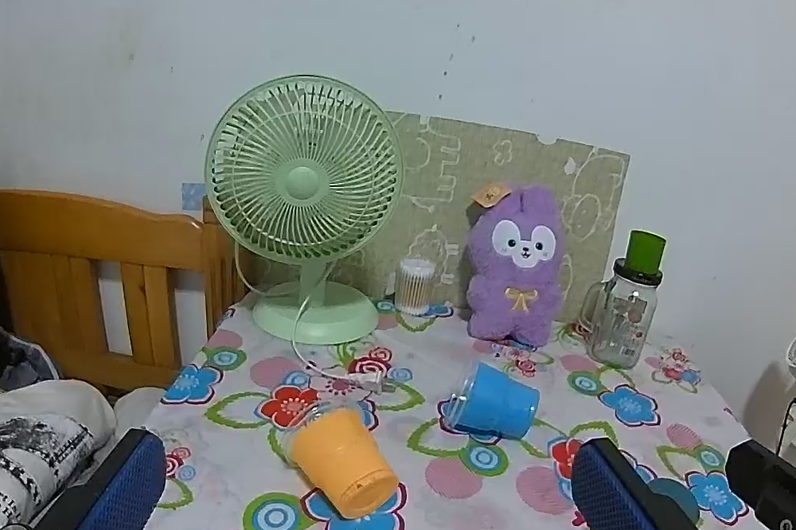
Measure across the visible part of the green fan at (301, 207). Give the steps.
Physical size ≈ 20.1 cm
Edges: (208, 191), (383, 221)
Size in pixels = sqrt((383 - 208)^2 + (221 - 191)^2) = 178 px
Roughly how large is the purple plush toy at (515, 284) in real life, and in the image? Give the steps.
Physical size ≈ 21.0 cm
Edges: (515, 189), (515, 337)
Size in pixels = 337 - 189 = 148 px
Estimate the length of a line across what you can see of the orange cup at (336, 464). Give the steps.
Physical size ≈ 6.1 cm
Edges: (314, 486), (370, 432)
Size in pixels = sqrt((370 - 314)^2 + (486 - 432)^2) = 78 px
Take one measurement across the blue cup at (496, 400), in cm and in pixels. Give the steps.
Physical size ≈ 6.0 cm
Edges: (481, 431), (508, 376)
Size in pixels = sqrt((508 - 481)^2 + (431 - 376)^2) = 61 px
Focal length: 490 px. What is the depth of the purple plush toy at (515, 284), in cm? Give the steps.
Depth = focal length * physical size / size in pixels = 490 * 21.0 / 148 = 69.5 cm
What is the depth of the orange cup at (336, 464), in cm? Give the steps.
Depth = focal length * physical size / size in pixels = 490 * 6.1 / 78 = 38.3 cm
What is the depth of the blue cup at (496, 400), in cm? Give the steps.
Depth = focal length * physical size / size in pixels = 490 * 6.0 / 61 = 48.2 cm
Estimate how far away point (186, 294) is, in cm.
79.8
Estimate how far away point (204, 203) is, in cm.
70.2
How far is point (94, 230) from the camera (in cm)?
73.4
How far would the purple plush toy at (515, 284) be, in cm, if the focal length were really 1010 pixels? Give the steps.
Depth = focal length * physical size / size in pixels = 1010 * 21.0 / 148 = 143.3 cm
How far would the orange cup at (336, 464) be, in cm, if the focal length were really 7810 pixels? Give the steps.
Depth = focal length * physical size / size in pixels = 7810 * 6.1 / 78 = 610.8 cm
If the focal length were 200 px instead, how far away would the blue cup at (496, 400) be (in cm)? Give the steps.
Depth = focal length * physical size / size in pixels = 200 * 6.0 / 61 = 19.7 cm
